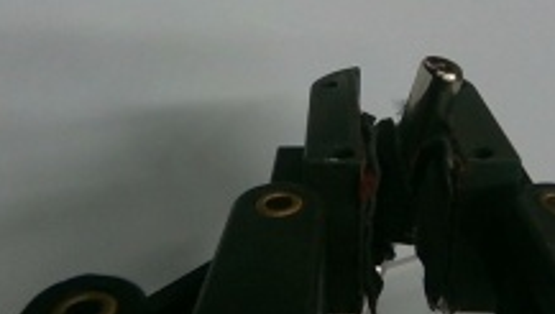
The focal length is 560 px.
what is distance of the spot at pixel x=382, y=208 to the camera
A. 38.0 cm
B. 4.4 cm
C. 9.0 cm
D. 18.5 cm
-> C
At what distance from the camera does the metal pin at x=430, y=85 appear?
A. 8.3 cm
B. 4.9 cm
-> A
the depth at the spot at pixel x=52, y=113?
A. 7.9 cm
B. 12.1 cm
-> B
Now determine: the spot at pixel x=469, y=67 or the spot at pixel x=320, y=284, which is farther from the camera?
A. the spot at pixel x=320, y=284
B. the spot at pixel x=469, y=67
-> B
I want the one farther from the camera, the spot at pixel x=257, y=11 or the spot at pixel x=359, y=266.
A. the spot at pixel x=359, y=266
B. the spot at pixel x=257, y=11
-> B
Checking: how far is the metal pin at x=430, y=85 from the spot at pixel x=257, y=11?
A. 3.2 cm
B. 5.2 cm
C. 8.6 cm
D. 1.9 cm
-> C
